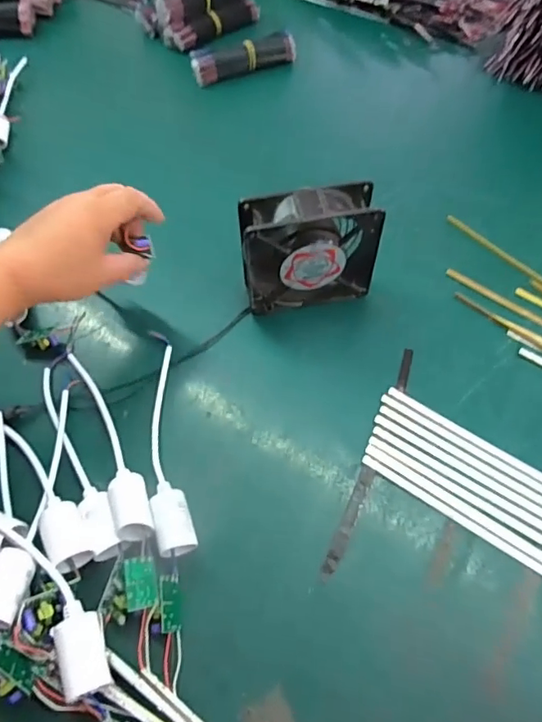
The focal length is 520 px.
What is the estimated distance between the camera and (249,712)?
35.4 cm

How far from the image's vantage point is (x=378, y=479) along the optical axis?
42.8 cm

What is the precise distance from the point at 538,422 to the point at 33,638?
41.9 cm

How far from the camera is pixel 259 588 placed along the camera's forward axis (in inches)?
15.34

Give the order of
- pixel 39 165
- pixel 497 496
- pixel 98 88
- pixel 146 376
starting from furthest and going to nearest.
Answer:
pixel 98 88
pixel 39 165
pixel 146 376
pixel 497 496

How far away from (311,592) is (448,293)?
1.022ft

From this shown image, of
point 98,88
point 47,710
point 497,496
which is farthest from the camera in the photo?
point 98,88

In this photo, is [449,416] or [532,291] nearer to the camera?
[449,416]

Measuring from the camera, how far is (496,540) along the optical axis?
397mm

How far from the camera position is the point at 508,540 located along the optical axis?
394mm

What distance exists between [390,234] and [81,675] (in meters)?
0.482

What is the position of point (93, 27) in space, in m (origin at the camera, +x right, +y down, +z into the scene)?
(-0.298, -0.561, 0.840)

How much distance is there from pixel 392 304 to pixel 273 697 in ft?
1.136

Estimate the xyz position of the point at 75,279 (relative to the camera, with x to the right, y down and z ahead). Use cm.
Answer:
(-14.9, -6.3, 39.0)

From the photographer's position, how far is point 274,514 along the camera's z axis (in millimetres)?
415

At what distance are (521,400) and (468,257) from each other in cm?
17.2

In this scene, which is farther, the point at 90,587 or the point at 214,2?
the point at 214,2

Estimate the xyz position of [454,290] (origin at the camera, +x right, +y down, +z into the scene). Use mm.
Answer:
(186, -72, 526)

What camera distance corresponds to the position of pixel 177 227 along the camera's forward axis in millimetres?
775

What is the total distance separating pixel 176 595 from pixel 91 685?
3.01 inches

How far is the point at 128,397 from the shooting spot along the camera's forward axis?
18.37 inches

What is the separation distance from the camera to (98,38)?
820 mm

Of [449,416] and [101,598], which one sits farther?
[449,416]
